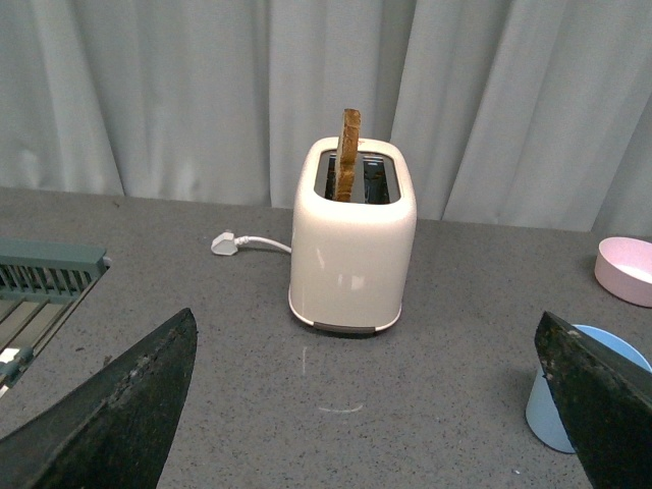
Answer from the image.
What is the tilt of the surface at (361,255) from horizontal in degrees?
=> Roughly 89°.
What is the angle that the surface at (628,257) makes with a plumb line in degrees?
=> Roughly 34°.
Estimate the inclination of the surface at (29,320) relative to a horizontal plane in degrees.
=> Roughly 10°.
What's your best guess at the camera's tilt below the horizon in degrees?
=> Roughly 33°.
